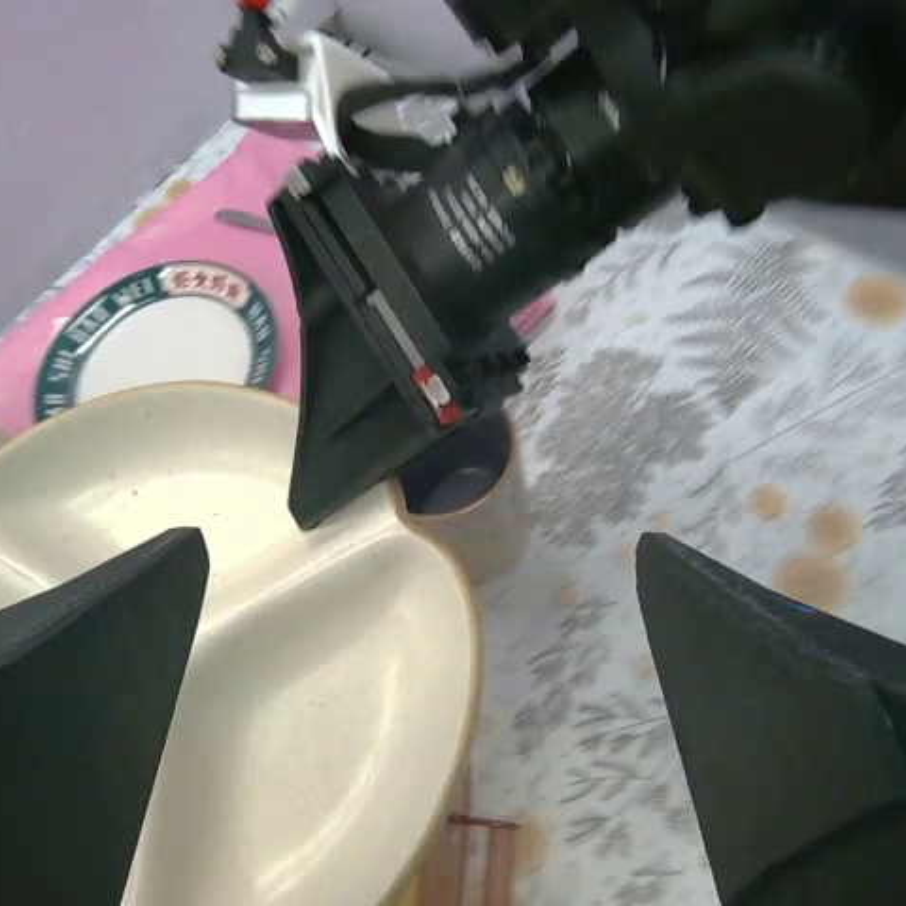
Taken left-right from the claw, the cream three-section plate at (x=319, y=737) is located three centimetres left.
